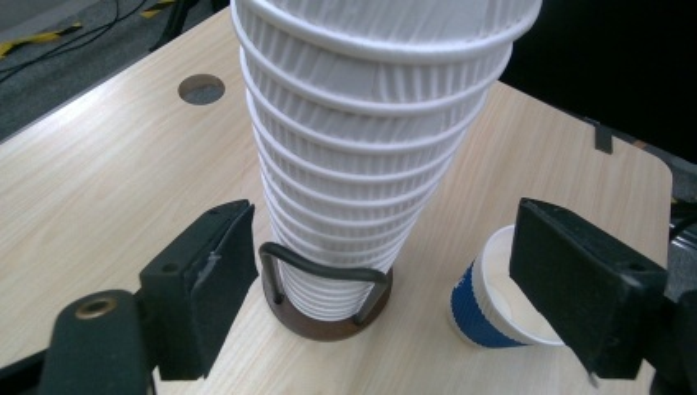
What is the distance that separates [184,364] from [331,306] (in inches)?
6.98

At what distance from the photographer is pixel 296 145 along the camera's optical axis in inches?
4.21

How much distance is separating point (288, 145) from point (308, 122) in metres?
0.016

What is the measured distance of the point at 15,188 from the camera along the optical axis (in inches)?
12.17

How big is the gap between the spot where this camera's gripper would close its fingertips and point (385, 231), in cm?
3.4

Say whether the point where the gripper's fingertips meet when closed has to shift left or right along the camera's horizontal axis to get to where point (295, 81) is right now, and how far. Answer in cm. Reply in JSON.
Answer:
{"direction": "left", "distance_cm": 2.3}

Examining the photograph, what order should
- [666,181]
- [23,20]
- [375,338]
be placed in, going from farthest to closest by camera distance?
[23,20] → [666,181] → [375,338]

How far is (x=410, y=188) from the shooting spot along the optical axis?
0.121 meters

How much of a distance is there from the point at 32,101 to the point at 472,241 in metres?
1.437

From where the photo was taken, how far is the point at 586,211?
1.248 ft

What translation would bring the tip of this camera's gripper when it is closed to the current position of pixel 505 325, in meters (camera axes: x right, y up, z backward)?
(0.086, -0.070, -0.103)

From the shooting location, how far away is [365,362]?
274 mm

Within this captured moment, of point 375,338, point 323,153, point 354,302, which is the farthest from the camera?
point 375,338

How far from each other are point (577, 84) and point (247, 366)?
4.334ft

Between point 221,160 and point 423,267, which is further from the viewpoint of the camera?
point 221,160

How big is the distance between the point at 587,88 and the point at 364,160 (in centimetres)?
135.6

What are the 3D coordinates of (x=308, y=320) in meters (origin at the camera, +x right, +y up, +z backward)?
(-0.032, -0.094, -0.274)

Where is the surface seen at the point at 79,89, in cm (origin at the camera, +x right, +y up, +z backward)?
(-90.9, 36.4, -119.3)

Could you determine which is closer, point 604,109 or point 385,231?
point 385,231

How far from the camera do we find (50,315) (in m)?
0.262

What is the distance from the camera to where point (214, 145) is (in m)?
0.361

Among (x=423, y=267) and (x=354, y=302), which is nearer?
(x=354, y=302)

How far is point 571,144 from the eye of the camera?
43.4cm

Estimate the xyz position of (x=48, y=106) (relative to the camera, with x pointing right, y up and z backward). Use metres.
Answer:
(-0.968, 0.294, -1.139)

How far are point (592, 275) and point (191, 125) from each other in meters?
0.380

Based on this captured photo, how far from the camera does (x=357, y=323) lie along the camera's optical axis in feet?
0.891

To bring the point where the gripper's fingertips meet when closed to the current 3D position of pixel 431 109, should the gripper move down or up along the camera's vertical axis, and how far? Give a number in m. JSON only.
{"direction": "up", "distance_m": 0.029}
